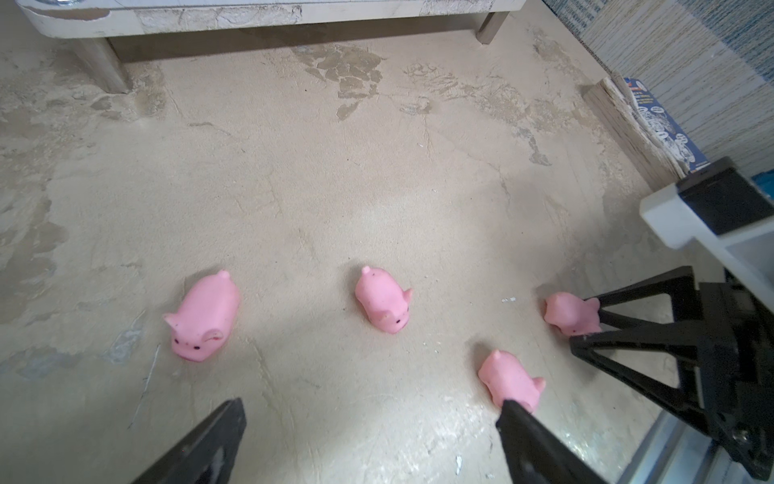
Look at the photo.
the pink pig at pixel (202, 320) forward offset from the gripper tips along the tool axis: 5.7cm
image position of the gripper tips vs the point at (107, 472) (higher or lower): higher
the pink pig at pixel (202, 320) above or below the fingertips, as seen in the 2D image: above
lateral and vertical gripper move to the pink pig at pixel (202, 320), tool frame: 9.5cm left and 2.3cm down
